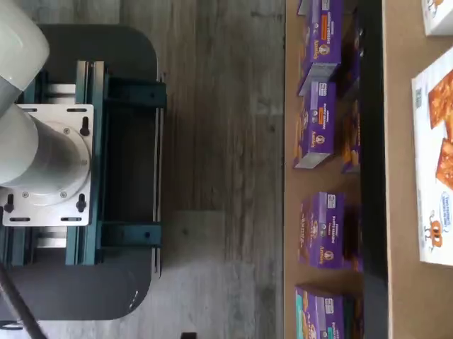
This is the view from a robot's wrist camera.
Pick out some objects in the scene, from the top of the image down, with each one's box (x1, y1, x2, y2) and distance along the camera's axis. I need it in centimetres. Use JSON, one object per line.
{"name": "purple snack box", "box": [298, 0, 343, 95], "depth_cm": 81.6}
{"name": "white pizza box", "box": [412, 48, 453, 266], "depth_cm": 30.1}
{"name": "purple snack box", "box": [293, 81, 336, 169], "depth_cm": 79.4}
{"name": "purple snack box", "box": [299, 192, 345, 268], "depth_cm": 76.7}
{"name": "purple snack box", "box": [296, 287, 345, 339], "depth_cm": 74.5}

